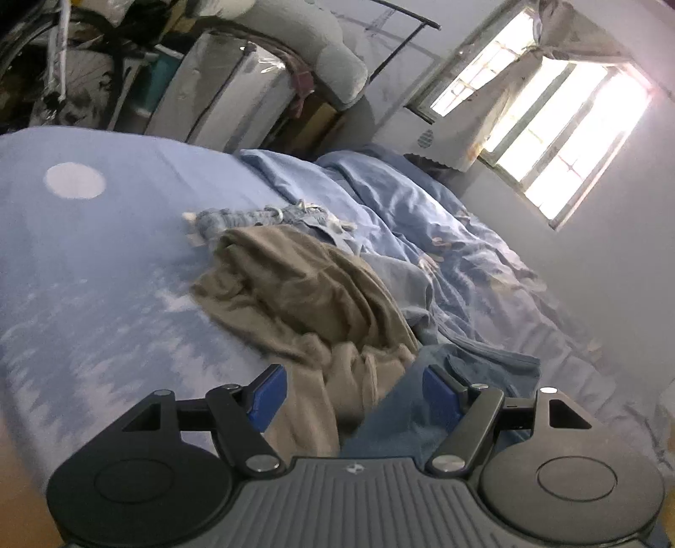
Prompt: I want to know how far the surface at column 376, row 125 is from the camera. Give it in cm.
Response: 139.2

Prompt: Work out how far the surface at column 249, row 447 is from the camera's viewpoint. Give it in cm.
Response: 6.5

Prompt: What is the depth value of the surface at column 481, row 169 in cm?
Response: 126.8

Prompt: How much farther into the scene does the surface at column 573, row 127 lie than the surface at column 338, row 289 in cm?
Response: 79.9

